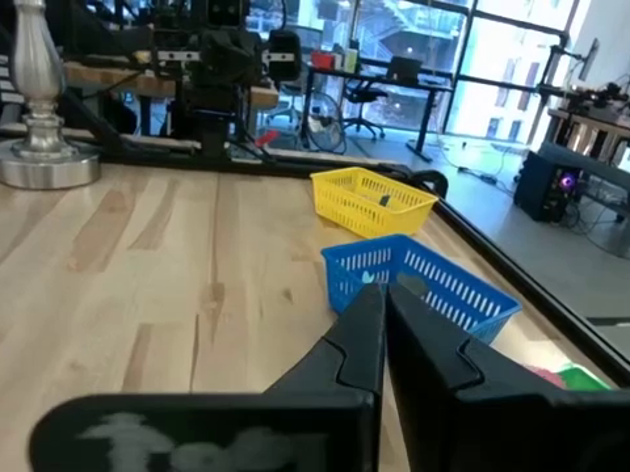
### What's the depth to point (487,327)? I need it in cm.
Depth: 32.0 centimeters.

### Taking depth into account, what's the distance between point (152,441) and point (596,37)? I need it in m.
5.000 meters

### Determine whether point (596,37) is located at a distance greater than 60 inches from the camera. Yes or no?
yes

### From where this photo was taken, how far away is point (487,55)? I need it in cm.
407.6 centimeters from the camera.

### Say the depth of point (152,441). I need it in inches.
About 1.5 inches.

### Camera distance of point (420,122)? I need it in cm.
Somewhere near 433.4 centimeters.

